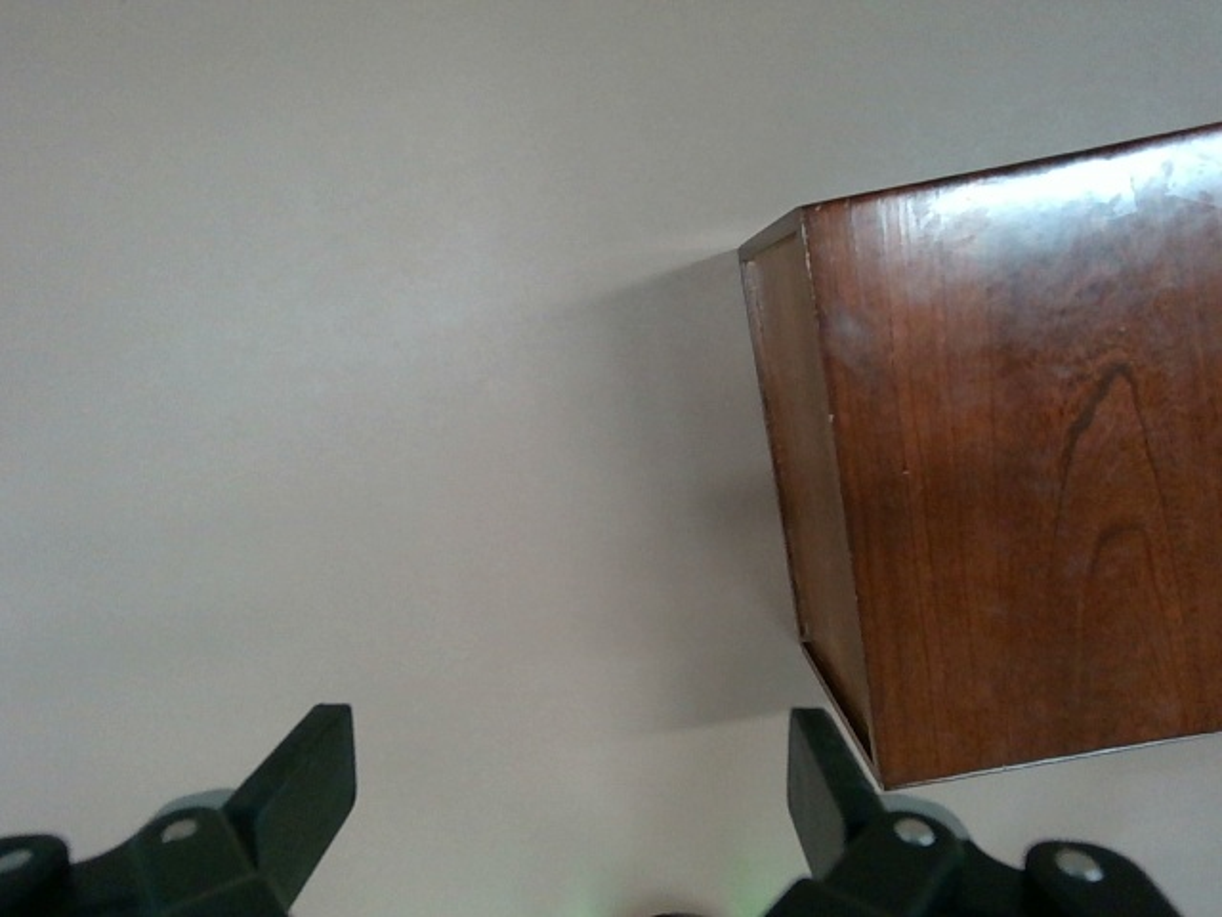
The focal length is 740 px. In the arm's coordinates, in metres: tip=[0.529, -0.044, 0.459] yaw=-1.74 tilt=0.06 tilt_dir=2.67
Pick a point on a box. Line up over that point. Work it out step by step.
Box: at (1032, 478)
Where the gripper would land: (614, 461)
Error right in the image ≈ 0.237 m
Error up in the image ≈ 0.015 m, after correcting for the viewing angle (in raw pixels, the point is below the landing spot)
Image right, in the arm's axes = (cos(yaw), sin(yaw)) = (cos(-1.74), sin(-1.74)) = (-0.168, -0.986)
Image up, in the arm's axes = (-sin(yaw), cos(yaw)) = (0.986, -0.168)
Move = error right × image right + error up × image up = 0.237 × (-0.168, -0.986) + 0.015 × (0.986, -0.168) = (-0.025, -0.236) m
Target = tip + move = (0.529, -0.044) + (-0.025, -0.236) = (0.504, -0.280) m
Length of the move = √((-0.025)² + (-0.236)²) = 0.237 m
Lined up to begin with (within 0.02 m)? 0.237 ≥ 0.02, so no
